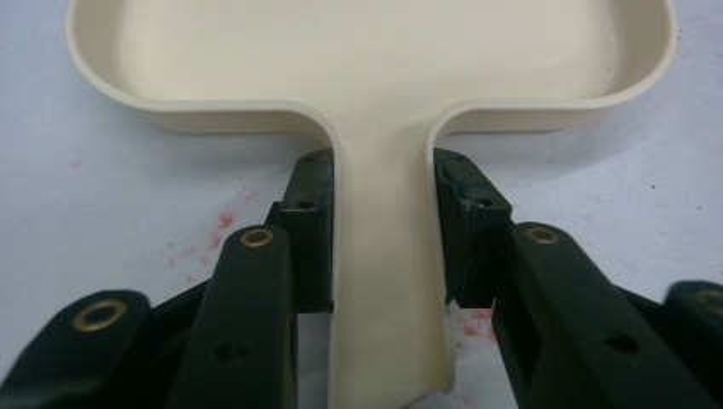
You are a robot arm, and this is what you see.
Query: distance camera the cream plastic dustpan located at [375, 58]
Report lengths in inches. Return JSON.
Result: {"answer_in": 4.5}
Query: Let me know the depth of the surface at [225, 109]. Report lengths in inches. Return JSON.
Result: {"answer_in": 3.5}
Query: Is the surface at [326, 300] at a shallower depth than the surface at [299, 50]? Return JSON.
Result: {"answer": true}
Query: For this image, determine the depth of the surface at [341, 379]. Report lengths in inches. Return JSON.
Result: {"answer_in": 3.5}
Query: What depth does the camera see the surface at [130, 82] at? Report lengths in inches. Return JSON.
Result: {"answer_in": 4.2}
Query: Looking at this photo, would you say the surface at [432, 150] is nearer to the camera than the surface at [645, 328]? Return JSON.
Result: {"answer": false}
